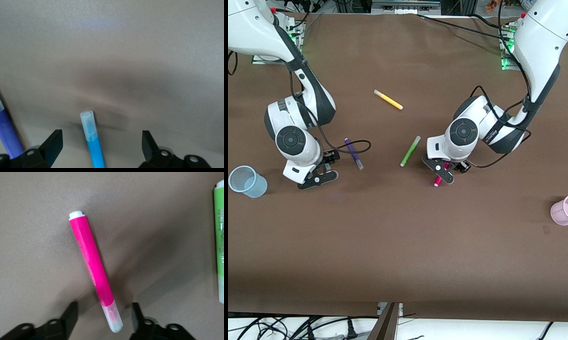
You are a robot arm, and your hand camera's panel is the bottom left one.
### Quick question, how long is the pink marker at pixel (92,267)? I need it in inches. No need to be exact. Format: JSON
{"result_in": 5}

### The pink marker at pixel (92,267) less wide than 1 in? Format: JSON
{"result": true}

